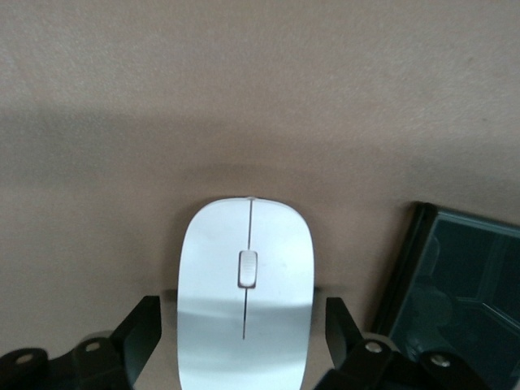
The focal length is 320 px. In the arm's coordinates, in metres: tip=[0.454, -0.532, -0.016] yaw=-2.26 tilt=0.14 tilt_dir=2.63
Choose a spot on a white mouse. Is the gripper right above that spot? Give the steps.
White mouse: pixel (244, 284)
Going straight down, the gripper lands at: (242, 317)
Offset right in the picture ≈ 0.004 m
Offset up in the picture ≈ 0.037 m
Picture right, in the arm's axes = (cos(yaw), sin(yaw)) = (cos(-2.26), sin(-2.26)) = (-0.636, -0.772)
Picture up, in the arm's axes = (-sin(yaw), cos(yaw)) = (0.772, -0.636)
Move = offset right · picture right + offset up · picture up = 0.004 · (-0.636, -0.772) + 0.037 · (0.772, -0.636) = (0.026, -0.027) m
Target = tip + move = (0.454, -0.532) + (0.026, -0.027) = (0.480, -0.559) m
Distance to move = √(0.026² + (-0.027)²) = 0.037 m
Lined up (within 0.02 m)? 0.037 ≥ 0.02, so no
